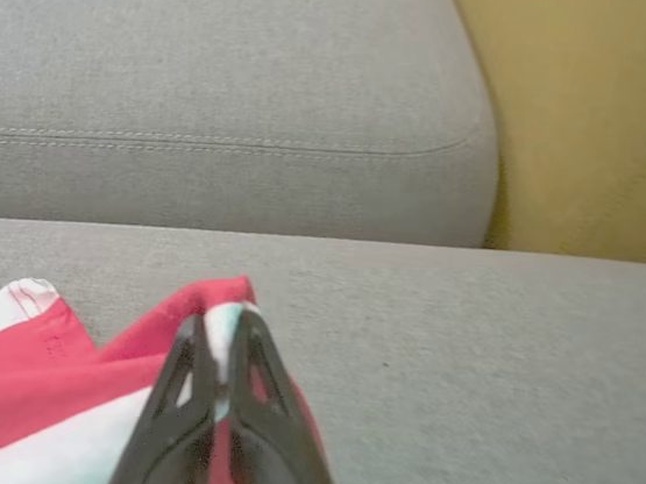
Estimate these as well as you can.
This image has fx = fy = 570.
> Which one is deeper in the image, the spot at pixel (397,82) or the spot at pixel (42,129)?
spot at pixel (397,82)
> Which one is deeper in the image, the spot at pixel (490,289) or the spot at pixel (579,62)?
spot at pixel (579,62)
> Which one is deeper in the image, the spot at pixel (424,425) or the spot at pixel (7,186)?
spot at pixel (7,186)
